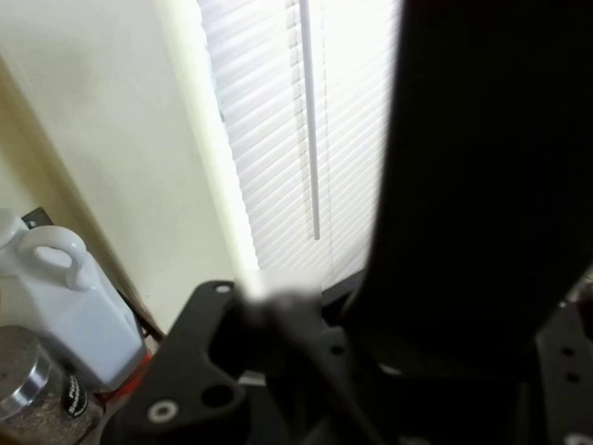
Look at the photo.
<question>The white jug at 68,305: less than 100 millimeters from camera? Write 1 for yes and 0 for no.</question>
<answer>0</answer>
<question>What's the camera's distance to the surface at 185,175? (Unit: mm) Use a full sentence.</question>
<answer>From where the picture was taken, the surface at 185,175 is about 322 millimeters away.</answer>
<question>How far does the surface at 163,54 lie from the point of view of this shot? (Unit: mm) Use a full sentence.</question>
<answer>The surface at 163,54 appears at a camera distance of 266 millimeters.</answer>
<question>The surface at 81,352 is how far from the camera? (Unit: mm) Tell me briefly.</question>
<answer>The surface at 81,352 sits 261 millimeters from the camera.</answer>
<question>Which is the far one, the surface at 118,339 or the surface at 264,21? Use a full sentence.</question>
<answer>When the surface at 118,339 and the surface at 264,21 are compared by camera distance, the farther is the surface at 264,21.</answer>
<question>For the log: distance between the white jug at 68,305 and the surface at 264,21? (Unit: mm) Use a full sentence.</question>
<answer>The distance separating the white jug at 68,305 and the surface at 264,21 is roughly 324 millimeters.</answer>
